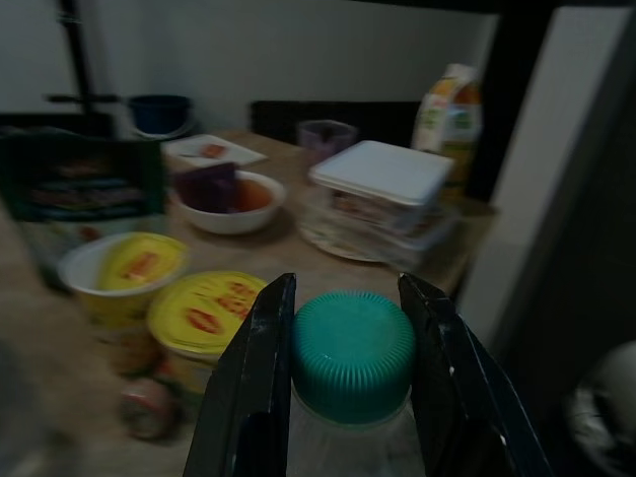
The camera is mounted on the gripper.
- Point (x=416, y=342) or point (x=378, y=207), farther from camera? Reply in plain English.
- That's point (x=378, y=207).
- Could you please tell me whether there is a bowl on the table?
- Yes, there is a white bowl on the table.
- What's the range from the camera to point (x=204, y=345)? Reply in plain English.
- The depth is 0.270 m.
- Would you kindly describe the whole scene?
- A dimly lit, slightly blurry table holds food packages, including tubs with yellow lids, a dark green pouch, a white bowl and stacked clear containers. In the foreground, two black gripper fingers are on either side of a ribbed teal cap. A pale wall is visible in the background.
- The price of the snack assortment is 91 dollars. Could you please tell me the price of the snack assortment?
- 91 dollars
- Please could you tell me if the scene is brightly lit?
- No, the scene is quite dark.
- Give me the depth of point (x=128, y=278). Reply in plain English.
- That's 0.351 m.
